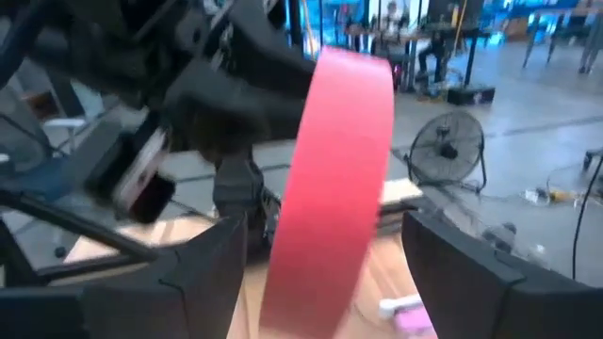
Input: how far is the surface at x=73, y=42 from the surface at x=573, y=124 in real life
Output: 4.32 meters
Input: The surface at x=400, y=299 is further than the surface at x=163, y=93 by how much?
Output: 0.26 meters
Input: what depth is the surface at x=490, y=102 at
Output: 4.10 meters
Input: How far is the surface at x=447, y=146 from where the picture was taken?
Output: 2.13 meters
Input: Which object, the surface at x=573, y=124 or the surface at x=458, y=106, has more distance to the camera?
Output: the surface at x=458, y=106
Input: What is the Euclidean distance between the surface at x=163, y=93 and the surface at x=400, y=299?
Output: 0.40 meters
Input: Depth reading at the surface at x=73, y=42?
Output: 0.17 meters
